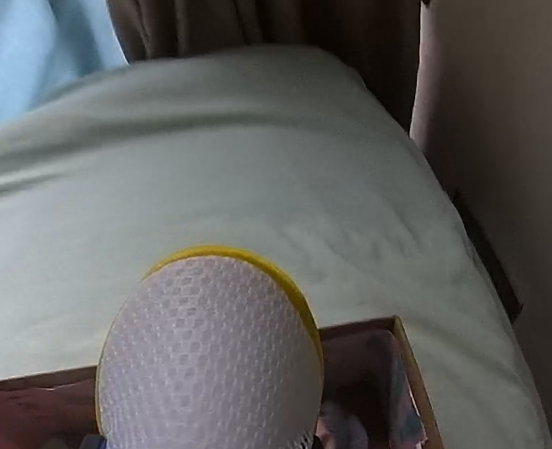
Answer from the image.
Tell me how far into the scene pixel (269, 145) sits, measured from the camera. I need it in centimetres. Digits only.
55.4
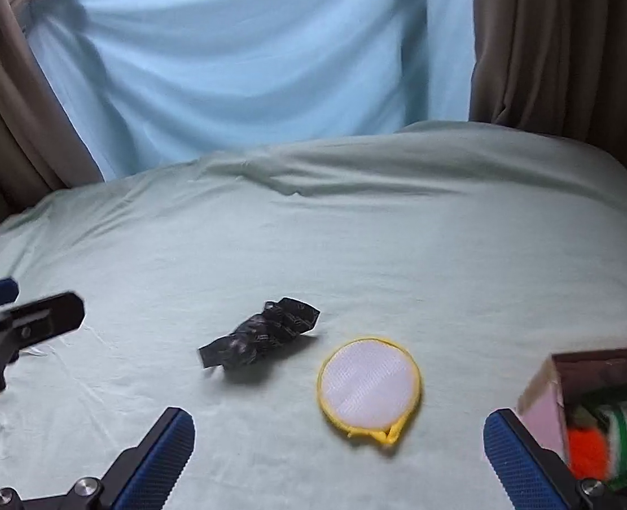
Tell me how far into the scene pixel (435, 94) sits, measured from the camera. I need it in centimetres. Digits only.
84.4
